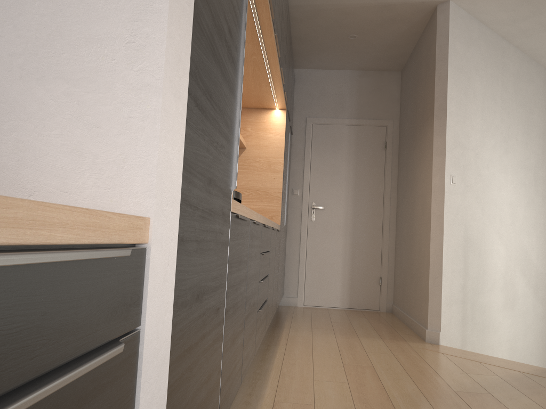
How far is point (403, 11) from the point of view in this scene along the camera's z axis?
3983 millimetres

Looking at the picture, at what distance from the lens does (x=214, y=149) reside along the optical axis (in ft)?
3.94

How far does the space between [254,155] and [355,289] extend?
6.66 ft

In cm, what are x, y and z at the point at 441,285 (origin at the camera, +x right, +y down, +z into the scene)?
(128, 61, 360)

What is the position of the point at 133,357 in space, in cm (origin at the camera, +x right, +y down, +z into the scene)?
(-21, 23, 71)

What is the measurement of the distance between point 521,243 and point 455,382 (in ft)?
8.18

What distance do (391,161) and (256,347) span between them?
11.0 feet

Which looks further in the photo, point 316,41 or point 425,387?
point 316,41

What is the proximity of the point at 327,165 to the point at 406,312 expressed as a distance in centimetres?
182

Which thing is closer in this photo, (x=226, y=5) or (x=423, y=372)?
(x=226, y=5)

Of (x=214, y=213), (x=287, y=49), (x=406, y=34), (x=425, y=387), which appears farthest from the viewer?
(x=406, y=34)

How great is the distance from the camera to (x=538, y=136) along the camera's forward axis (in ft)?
16.0

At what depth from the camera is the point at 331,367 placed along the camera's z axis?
276cm

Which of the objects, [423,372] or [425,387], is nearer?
[425,387]

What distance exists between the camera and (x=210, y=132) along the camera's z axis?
45.2 inches

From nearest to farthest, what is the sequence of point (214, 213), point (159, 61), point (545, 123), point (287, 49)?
1. point (159, 61)
2. point (214, 213)
3. point (287, 49)
4. point (545, 123)

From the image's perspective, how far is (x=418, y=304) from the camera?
398cm

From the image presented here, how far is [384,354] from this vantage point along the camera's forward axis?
3141 millimetres

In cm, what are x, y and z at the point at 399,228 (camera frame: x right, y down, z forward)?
(134, 26, 500)

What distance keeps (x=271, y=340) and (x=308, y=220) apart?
2.09 meters

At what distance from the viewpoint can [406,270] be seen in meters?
4.54

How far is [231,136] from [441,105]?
277 cm

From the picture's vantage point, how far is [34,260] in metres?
0.42
